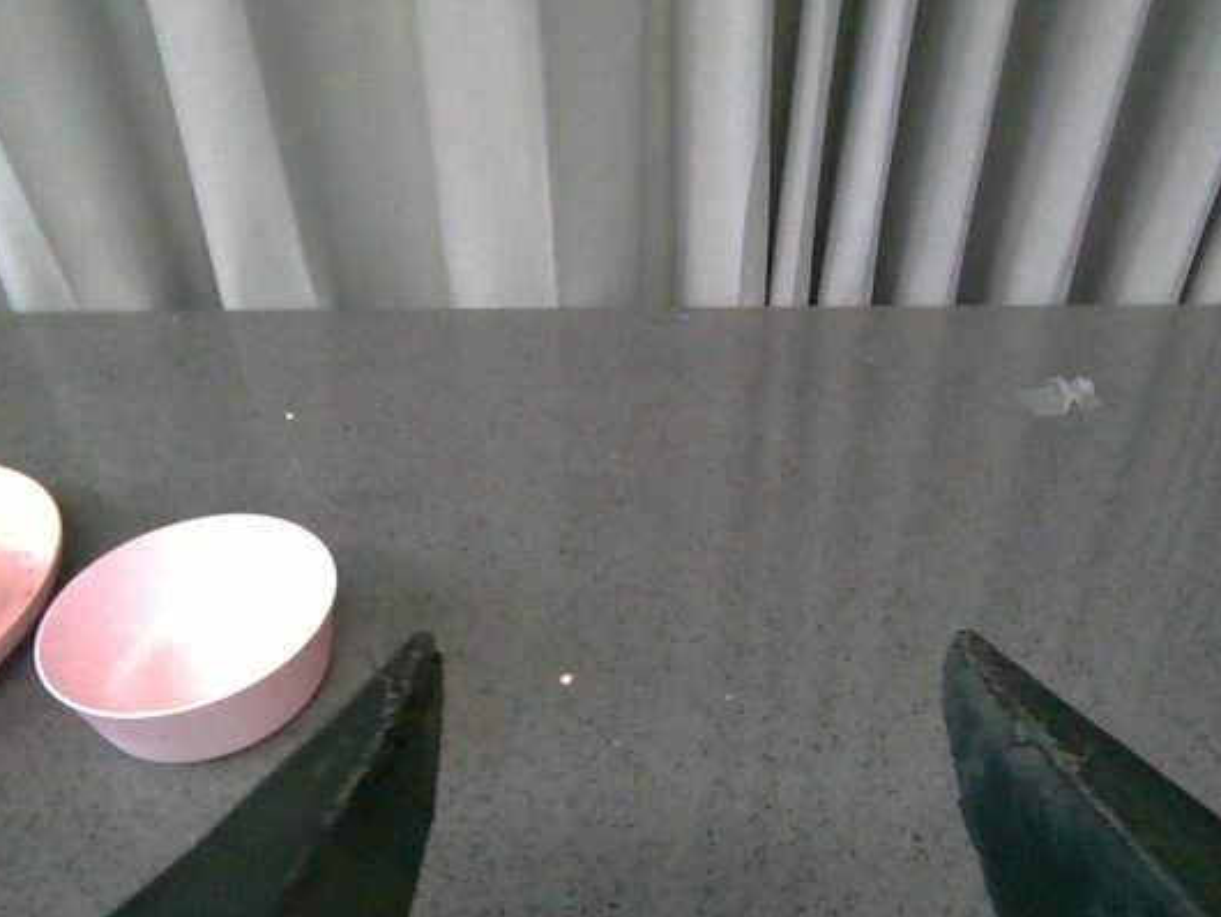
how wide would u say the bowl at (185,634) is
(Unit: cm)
It measures about 12.0 centimeters.
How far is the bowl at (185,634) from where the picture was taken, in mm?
About 425 millimeters from the camera.
